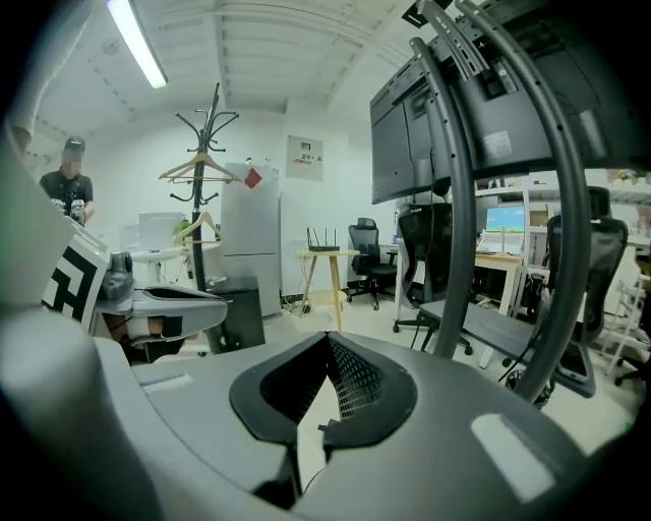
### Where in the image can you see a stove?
stove not found

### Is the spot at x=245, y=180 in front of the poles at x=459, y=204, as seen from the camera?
no

